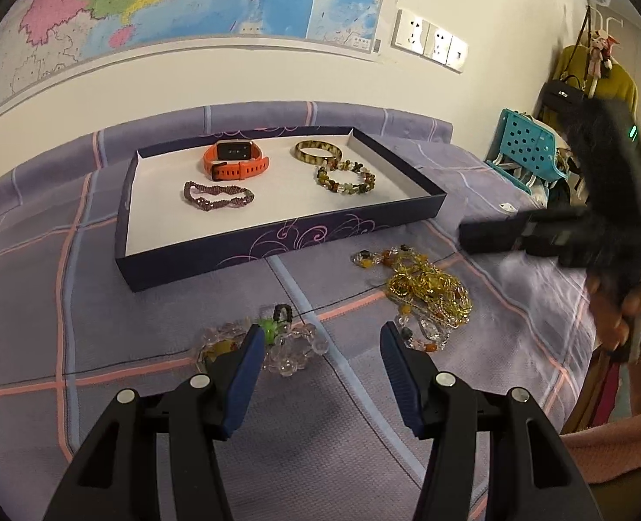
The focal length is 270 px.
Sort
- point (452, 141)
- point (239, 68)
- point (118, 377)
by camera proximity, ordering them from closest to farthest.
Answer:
point (118, 377)
point (239, 68)
point (452, 141)

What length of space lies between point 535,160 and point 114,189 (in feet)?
3.477

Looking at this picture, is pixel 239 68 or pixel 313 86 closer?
pixel 239 68

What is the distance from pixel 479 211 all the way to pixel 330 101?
31.0 centimetres

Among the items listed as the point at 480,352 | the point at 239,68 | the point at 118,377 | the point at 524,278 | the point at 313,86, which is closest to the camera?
the point at 118,377

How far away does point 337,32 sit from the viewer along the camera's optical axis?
0.317m

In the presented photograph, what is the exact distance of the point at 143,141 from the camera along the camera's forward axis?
11.01 inches

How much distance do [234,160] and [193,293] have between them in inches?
7.35

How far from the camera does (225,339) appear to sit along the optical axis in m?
0.139

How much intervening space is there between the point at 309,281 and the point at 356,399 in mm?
85

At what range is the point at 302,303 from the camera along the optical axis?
6.66 inches

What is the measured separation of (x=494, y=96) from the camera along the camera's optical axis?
0.588m

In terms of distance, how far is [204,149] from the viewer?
0.272m

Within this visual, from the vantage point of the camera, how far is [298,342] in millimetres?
149

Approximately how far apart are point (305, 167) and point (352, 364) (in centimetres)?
22.7

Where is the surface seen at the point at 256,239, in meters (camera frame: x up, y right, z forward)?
(0.014, -0.042, 0.173)

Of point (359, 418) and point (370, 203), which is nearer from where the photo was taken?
point (359, 418)

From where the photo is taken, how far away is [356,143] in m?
0.354

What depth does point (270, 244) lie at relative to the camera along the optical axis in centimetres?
18.2

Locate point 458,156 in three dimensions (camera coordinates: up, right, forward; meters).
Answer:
(0.210, 0.278, 0.455)

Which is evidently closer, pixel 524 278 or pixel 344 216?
pixel 344 216

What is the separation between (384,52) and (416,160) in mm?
238

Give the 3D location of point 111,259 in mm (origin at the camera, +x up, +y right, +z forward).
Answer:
(1, -161, 159)
